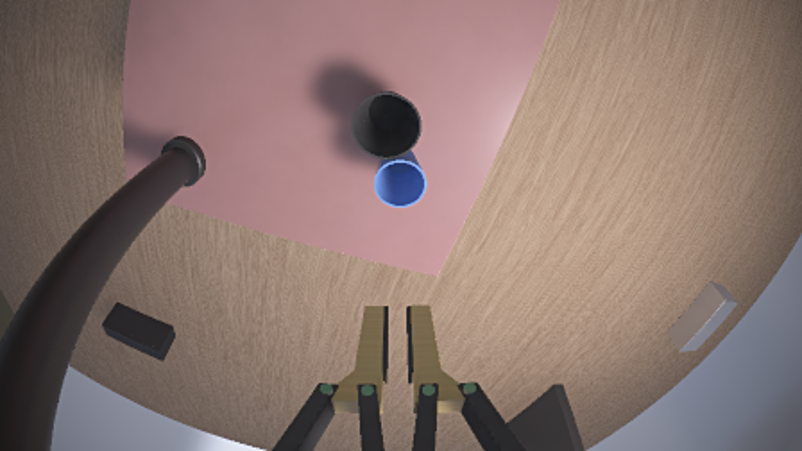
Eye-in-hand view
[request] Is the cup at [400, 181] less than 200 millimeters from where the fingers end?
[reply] nope
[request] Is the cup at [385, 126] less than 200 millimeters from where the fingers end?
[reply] nope
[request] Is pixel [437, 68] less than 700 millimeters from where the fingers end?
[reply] yep
